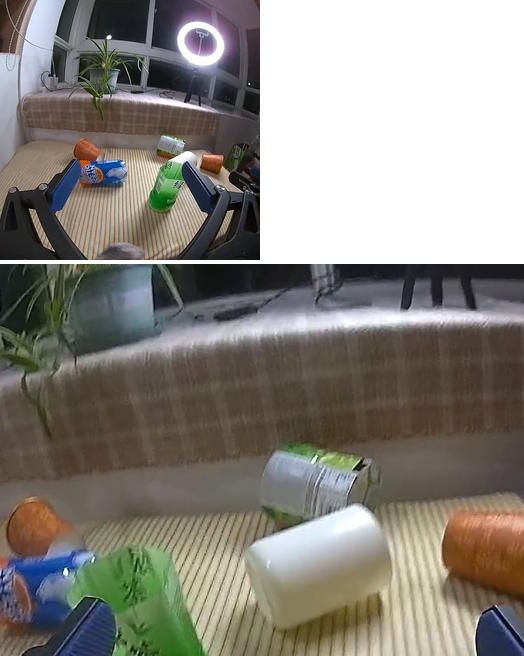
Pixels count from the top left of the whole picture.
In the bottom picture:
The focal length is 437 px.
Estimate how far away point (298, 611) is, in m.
0.30
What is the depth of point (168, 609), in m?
0.21
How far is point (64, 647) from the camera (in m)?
0.08
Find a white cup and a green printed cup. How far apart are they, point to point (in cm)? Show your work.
White cup: pixel (320, 566), depth ~ 30.1 cm
Green printed cup: pixel (316, 481), depth ~ 39.3 cm
Gap in the image plane ~ 5.9 cm
Depth gap = 39.3 - 30.1 = 9.2 cm
Distance = sqrt(gap in the image plane**2 + depth gap**2) = sqrt(5.9**2 + 9.2**2) = 10.9 cm
